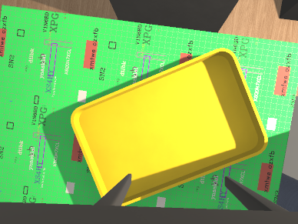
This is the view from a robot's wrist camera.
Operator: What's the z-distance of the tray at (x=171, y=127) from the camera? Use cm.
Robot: 33.6
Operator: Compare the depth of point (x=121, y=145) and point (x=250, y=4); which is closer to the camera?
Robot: point (x=121, y=145)
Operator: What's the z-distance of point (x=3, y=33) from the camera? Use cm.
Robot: 36.4
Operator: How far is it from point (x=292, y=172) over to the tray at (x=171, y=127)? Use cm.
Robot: 67.4
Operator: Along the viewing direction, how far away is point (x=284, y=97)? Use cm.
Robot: 32.8
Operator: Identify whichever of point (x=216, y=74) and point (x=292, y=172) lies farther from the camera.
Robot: point (x=292, y=172)
